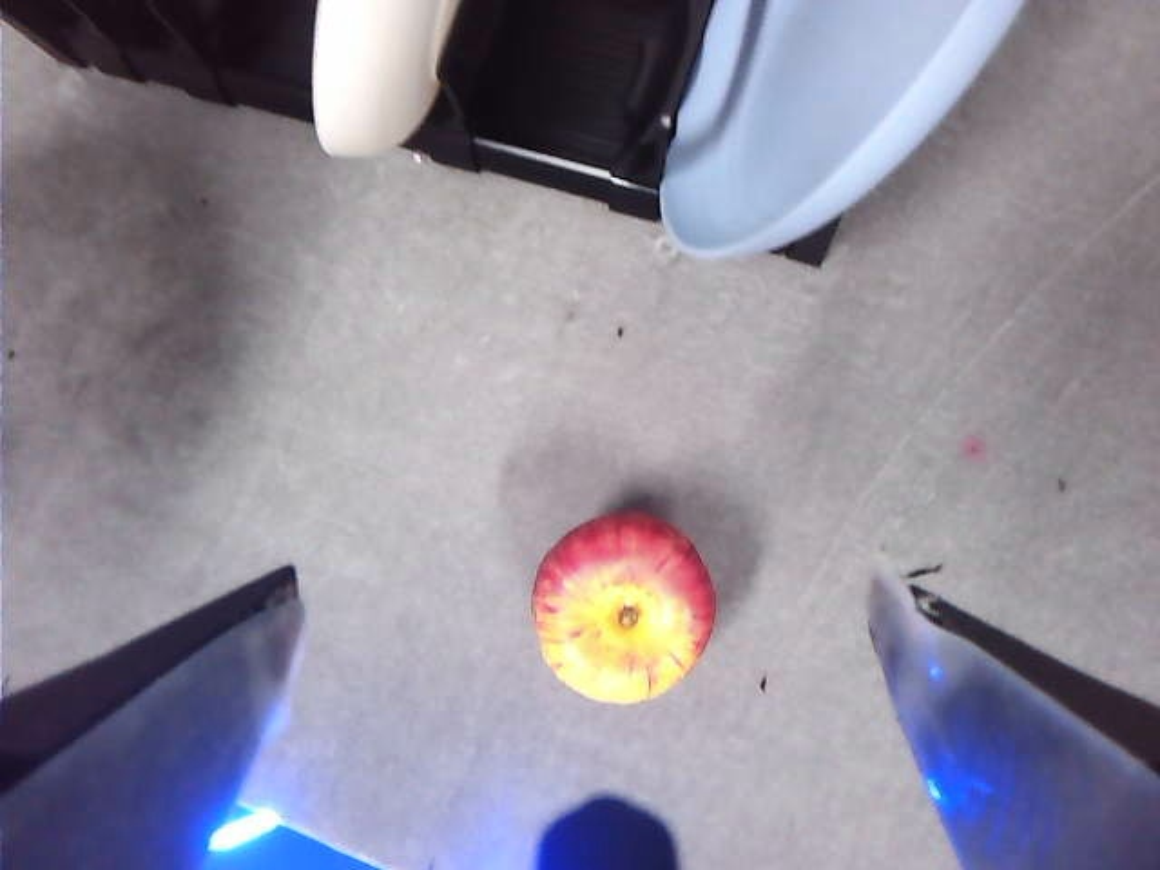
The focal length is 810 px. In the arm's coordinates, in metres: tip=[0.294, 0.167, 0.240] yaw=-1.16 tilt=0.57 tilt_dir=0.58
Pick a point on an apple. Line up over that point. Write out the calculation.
Apple: pixel (622, 593)
Going straight down, the gripper lands at: (639, 590)
Error right in the picture ≈ -0.006 m
Error up in the picture ≈ -0.002 m
Picture right, in the arm's axes = (cos(yaw), sin(yaw)) = (cos(-1.16), sin(-1.16)) = (0.399, -0.917)
Picture up, in the arm's axes = (-sin(yaw), cos(yaw)) = (0.917, 0.399)
Move = error right · picture right + error up · picture up = -0.006 · (0.399, -0.917) + (-0.002) · (0.917, 0.399) = (-0.004, 0.005) m
Target = tip + move = (0.294, 0.167) + (-0.004, 0.005) = (0.290, 0.172) m
Length of the move = √((-0.004)² + 0.005²) = 0.006 m
Lined up before moving (within 0.02 m)? 0.006 < 0.02, so yes
